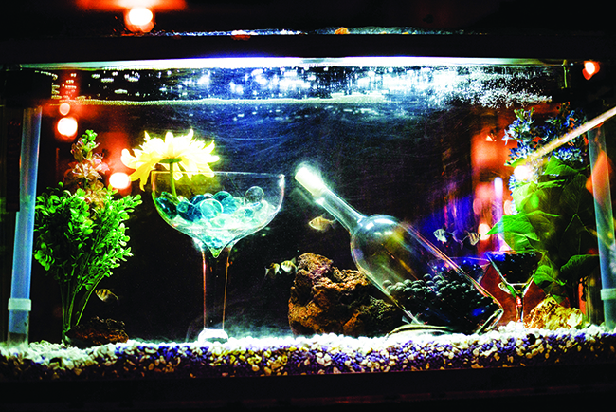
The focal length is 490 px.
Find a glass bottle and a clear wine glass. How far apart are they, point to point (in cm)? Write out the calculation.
Glass bottle: pixel (408, 266), depth ≈ 64.3 cm
Clear wine glass: pixel (216, 224), depth ≈ 62.5 cm
Difference across the image ≈ 25.7 cm
Depth difference = 64.3 − 62.5 = 1.8 cm
Distance = √(difference across the image² + depth difference²) = √(25.7² + 1.8²) = 25.8 cm
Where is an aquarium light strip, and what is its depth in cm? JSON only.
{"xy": [280, 64], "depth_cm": 58.7}
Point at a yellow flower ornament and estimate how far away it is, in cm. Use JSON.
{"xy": [170, 156], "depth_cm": 66.1}
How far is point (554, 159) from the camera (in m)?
0.699
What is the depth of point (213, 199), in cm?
61.9
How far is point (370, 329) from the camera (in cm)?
64.2
